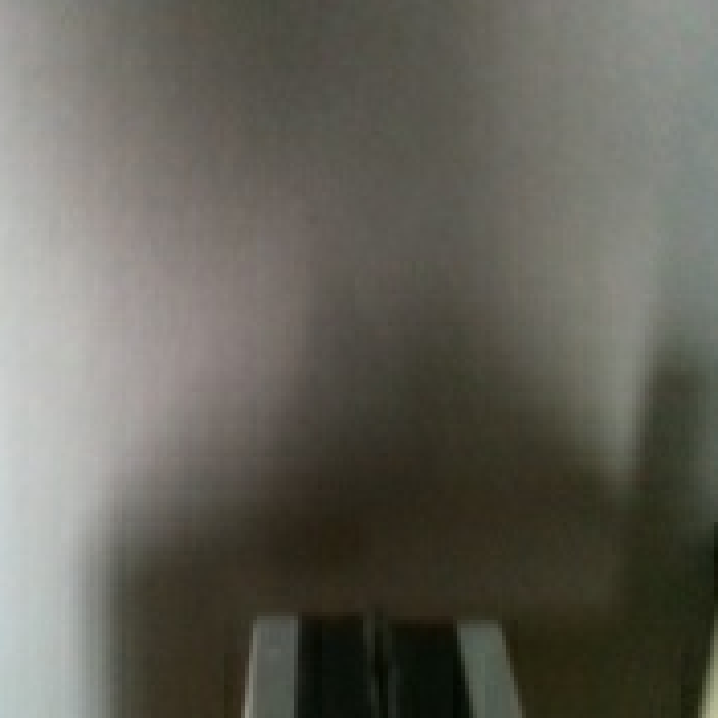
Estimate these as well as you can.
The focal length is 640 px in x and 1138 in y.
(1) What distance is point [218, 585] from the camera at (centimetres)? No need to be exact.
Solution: 10
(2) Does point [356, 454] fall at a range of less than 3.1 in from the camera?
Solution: no
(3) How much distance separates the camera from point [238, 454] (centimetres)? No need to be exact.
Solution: 10
